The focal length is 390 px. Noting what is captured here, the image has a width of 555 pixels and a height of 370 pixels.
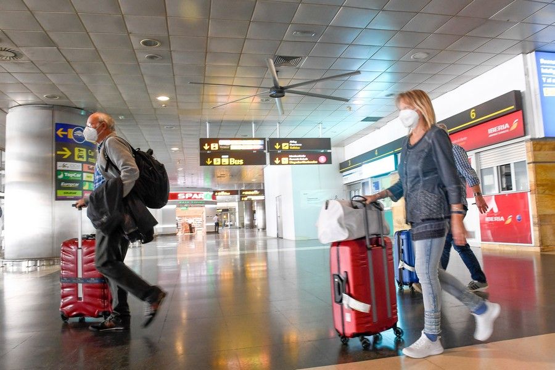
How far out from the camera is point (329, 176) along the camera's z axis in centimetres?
1686

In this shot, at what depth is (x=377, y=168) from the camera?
537 inches

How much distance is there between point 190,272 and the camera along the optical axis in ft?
22.3

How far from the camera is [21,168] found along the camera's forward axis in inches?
371

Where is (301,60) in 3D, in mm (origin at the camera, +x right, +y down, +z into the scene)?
(461, -2415, 7617)

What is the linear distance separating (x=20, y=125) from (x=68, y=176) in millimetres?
1618

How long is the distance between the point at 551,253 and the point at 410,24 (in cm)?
493

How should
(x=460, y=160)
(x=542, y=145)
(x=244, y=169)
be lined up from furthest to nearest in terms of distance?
(x=244, y=169) > (x=542, y=145) > (x=460, y=160)

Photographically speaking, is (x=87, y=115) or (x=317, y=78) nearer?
(x=317, y=78)

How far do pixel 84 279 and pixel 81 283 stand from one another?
0.21 feet

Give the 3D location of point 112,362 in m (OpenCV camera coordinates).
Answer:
(-1.01, 1.08, 2.40)

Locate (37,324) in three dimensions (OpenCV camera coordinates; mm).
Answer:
(-2105, 1219, 3436)

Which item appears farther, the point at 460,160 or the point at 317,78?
the point at 317,78

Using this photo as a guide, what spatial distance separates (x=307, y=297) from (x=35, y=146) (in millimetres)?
8429

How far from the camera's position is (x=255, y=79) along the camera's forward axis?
8508 mm

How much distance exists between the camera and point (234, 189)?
119 ft

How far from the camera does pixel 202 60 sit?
7352 millimetres

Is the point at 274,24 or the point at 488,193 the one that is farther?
the point at 488,193

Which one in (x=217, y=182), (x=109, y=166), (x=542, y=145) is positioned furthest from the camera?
(x=217, y=182)

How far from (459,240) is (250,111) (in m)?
9.24

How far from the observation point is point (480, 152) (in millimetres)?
9297

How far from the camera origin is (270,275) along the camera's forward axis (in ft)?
19.7

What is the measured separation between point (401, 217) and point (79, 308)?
19.6 ft
